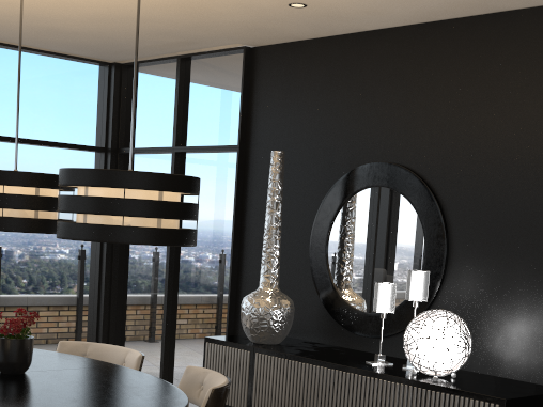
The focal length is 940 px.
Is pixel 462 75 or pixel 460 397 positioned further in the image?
pixel 462 75

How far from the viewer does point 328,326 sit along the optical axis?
20.0ft

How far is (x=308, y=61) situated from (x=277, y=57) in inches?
11.9

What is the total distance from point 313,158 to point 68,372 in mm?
2541

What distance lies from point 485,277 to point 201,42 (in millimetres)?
2676

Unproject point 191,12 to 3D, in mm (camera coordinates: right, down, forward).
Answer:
(-477, -1122, 5779)

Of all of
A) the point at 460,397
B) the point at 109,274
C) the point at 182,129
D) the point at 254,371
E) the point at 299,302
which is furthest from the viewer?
the point at 109,274

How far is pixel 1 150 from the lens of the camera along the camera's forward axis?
23.7 feet

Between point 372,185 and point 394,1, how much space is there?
1137mm

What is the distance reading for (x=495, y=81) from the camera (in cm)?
533

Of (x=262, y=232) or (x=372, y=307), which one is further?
(x=262, y=232)

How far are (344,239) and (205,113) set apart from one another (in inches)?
66.5

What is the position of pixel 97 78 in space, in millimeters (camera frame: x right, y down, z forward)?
(-1411, -1003, 7783)

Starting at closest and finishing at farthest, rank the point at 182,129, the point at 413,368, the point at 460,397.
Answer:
the point at 460,397
the point at 413,368
the point at 182,129

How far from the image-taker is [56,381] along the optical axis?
4056 millimetres

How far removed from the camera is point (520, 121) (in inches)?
205

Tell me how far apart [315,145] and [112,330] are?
2.61 m

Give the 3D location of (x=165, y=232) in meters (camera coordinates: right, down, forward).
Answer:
(-0.38, 0.10, 3.41)

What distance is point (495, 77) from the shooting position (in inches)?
210

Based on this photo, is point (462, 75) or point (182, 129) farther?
point (182, 129)

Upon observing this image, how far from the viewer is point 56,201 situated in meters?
4.12

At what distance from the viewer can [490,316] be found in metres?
5.23

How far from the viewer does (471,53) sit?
546 cm
